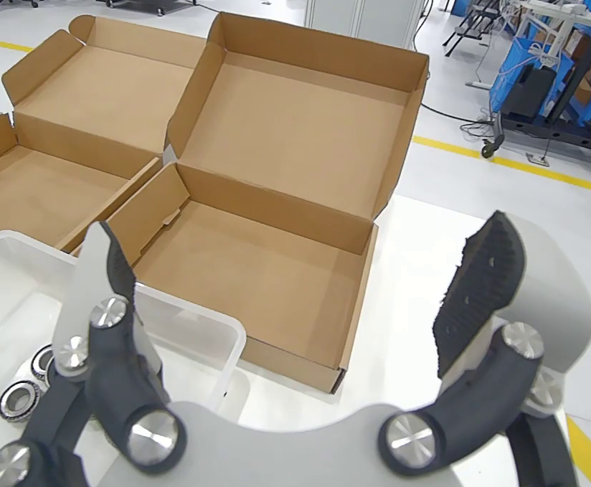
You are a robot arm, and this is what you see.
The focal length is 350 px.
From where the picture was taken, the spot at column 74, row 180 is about 55 centimetres away.
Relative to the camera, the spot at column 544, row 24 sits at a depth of 169 centimetres.
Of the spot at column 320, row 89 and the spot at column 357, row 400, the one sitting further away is the spot at column 320, row 89.
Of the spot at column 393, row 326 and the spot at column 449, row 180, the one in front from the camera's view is the spot at column 393, row 326.
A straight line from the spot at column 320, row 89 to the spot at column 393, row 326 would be 35 centimetres long.
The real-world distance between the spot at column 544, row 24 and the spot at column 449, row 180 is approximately 117 centimetres.
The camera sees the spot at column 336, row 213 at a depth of 47 centimetres.
